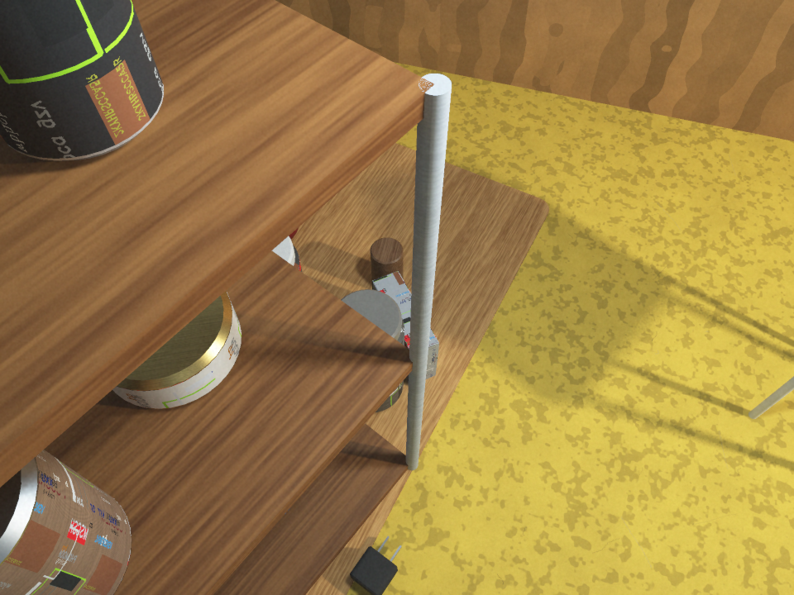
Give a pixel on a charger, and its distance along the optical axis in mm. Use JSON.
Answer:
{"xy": [375, 570], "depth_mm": 507}

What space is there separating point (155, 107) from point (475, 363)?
0.473 meters

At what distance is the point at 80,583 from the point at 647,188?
0.697 metres

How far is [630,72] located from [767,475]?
0.496m

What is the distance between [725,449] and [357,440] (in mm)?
341

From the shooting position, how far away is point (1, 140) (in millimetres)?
203

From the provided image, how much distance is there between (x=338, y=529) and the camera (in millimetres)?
532

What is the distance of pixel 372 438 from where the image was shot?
575mm

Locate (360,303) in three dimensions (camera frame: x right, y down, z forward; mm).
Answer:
(-30, 5, 511)

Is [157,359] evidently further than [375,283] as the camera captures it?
No

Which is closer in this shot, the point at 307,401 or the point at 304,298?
the point at 307,401

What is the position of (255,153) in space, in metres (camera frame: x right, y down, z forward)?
(-0.045, -0.046, 0.200)

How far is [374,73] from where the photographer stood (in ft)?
0.722

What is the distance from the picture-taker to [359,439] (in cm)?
57.5

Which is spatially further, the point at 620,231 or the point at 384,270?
the point at 620,231

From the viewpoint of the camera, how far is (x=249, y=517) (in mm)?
338

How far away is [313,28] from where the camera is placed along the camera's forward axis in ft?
0.768

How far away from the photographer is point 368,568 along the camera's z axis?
0.508 metres
